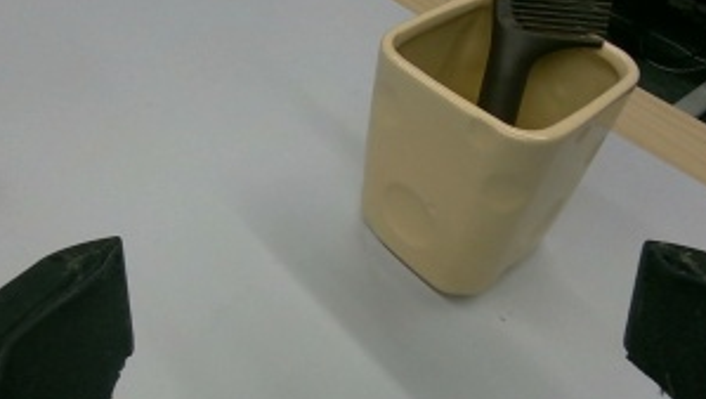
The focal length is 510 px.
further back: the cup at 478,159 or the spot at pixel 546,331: The spot at pixel 546,331.
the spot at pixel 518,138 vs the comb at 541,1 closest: The spot at pixel 518,138.
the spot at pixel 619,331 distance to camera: 9.8 inches.
